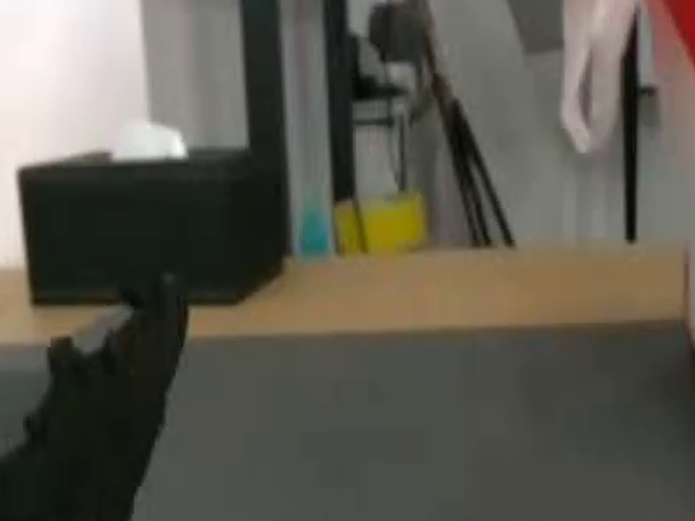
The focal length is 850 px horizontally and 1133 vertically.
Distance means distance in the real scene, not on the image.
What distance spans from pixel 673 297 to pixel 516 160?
89.41 inches

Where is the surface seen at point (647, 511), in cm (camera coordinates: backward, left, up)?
(-36.2, -13.4, -8.4)

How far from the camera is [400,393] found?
1.710ft

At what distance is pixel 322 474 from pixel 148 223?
368 mm

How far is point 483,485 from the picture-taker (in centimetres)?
40.1

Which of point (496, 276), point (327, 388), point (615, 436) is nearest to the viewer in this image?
point (615, 436)

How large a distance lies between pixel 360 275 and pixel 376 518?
432 mm

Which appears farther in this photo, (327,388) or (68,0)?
(68,0)

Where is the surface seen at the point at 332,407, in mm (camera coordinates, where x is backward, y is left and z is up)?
(-509, 6, -66)

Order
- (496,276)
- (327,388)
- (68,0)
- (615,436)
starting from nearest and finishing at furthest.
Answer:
1. (615,436)
2. (327,388)
3. (496,276)
4. (68,0)

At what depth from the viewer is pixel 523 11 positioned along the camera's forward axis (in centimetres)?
210.3

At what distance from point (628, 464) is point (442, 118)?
2218 millimetres

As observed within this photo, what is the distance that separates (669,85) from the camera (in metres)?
0.379

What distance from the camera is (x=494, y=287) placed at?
2.403ft

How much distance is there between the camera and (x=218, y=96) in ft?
3.548

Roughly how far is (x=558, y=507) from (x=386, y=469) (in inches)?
3.64

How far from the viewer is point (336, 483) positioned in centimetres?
42.2

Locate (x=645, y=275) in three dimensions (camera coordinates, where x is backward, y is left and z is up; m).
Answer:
(-0.733, -0.268, -0.010)

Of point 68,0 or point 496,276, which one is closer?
point 496,276

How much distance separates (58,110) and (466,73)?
2.084 meters

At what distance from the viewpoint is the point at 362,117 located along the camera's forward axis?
1.942 meters

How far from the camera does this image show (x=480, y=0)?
2.827 metres
